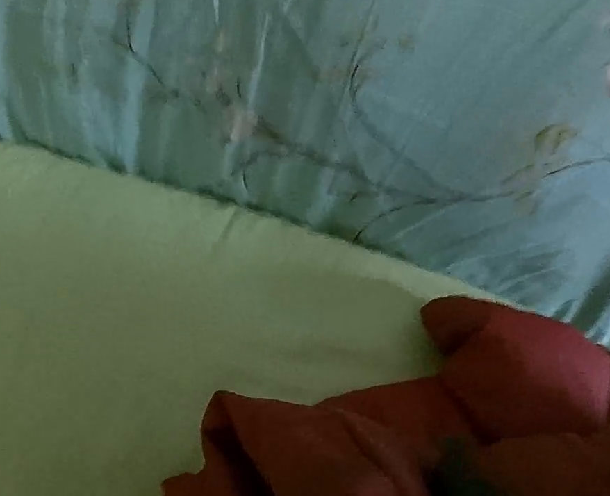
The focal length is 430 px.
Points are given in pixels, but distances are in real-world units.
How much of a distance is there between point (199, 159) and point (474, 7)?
159 mm

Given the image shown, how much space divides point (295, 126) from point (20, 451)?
209mm

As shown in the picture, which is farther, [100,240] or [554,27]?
[100,240]

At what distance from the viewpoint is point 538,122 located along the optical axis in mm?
195

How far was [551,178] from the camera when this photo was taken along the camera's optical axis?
0.213 metres

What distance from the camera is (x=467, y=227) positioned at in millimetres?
241

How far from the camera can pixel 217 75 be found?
201 millimetres

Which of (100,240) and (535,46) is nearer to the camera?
(535,46)

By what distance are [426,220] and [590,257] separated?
121mm

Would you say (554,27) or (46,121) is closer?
(554,27)

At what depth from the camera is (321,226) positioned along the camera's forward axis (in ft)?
0.825

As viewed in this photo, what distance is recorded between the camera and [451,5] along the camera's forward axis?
16.7cm

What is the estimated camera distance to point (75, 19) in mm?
183

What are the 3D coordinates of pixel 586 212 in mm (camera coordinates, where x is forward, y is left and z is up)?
(222, -168, 29)

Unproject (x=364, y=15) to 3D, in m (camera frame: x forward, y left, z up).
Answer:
(0.176, -0.022, 0.108)

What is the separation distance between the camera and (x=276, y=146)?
223mm

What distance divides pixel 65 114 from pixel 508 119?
243 mm

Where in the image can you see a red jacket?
[554,421]
